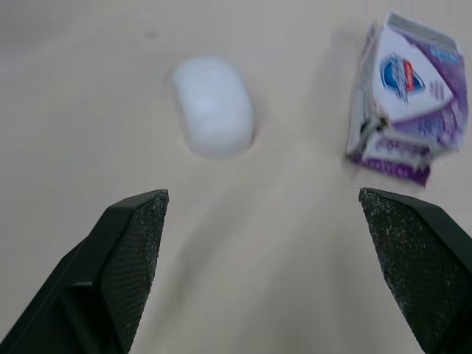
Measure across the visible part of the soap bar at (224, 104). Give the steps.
True size ≈ 4.1 cm
Endpoints: (181, 115), (250, 98)
Apparent size = √((250 − 181)² + (115 − 98)²) = 71 px
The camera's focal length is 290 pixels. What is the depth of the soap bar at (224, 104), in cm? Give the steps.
Distance from the camera = focal length × true size / apparent size = 290 × 4.1 / 71 = 16.7 cm
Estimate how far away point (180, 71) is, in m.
0.172
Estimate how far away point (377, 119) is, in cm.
15.0
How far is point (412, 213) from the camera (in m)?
0.073
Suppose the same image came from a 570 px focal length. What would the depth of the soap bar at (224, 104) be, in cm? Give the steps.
Distance from the camera = focal length × true size / apparent size = 570 × 4.1 / 71 = 32.9 cm
